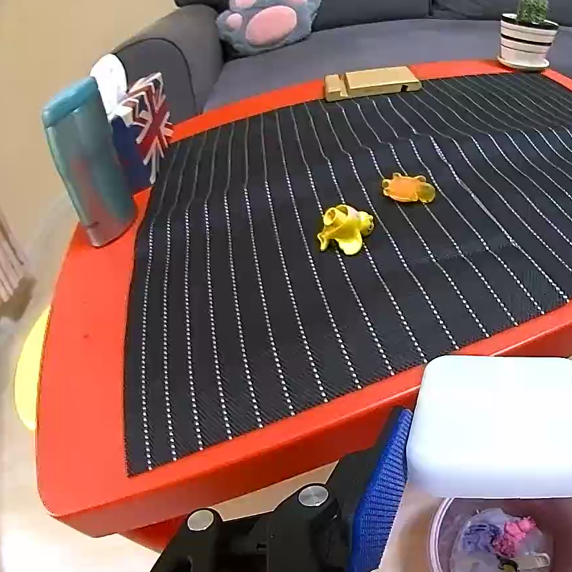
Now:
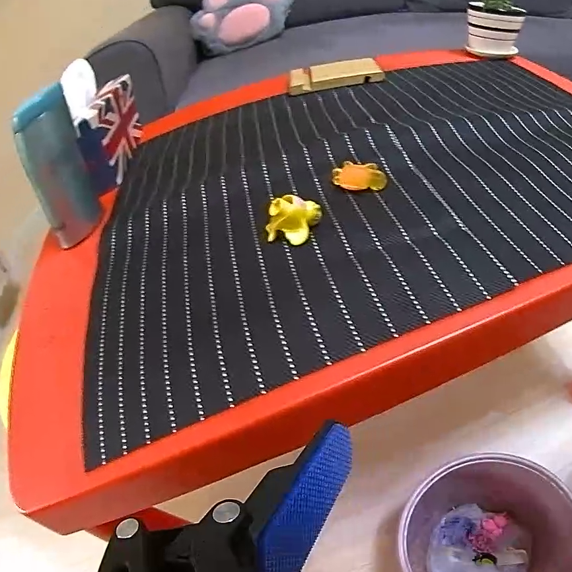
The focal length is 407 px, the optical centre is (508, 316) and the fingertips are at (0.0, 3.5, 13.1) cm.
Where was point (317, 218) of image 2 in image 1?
[370, 229]
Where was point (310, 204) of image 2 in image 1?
[363, 215]
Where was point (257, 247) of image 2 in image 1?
[309, 255]
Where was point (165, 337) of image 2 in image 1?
[214, 343]
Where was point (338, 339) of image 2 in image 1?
[400, 349]
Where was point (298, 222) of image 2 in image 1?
[353, 233]
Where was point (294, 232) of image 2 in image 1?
[348, 242]
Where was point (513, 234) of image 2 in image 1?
[561, 251]
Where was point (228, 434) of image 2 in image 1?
[290, 442]
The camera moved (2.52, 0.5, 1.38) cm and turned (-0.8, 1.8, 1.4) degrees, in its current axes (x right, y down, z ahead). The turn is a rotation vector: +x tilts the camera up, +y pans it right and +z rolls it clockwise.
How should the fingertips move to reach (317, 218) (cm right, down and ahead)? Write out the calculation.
Match in image 1: (370, 229)
Lens distortion: too large to triangulate
Depth by eye ≈ 25.7 cm
Right of the camera ≈ -13.4 cm
Down from the camera ≈ -6.9 cm
Offset = (right, down, depth) − fingertips = (-13.4, -6.9, 25.7) − (0.0, 3.5, 13.1) = (-13.4, -10.4, 12.6) cm
If I closed now, would that point be between the fingertips? no
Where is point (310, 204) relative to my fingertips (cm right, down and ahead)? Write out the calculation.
Match in image 1: (363, 215)
Lens distortion: too large to triangulate
Depth by eye ≈ 25.1 cm
Right of the camera ≈ -13.8 cm
Down from the camera ≈ -7.8 cm
Offset = (right, down, depth) − fingertips = (-13.8, -7.8, 25.1) − (0.0, 3.5, 13.1) = (-13.8, -11.3, 12.0) cm
If I closed now, would that point be between the fingertips? no
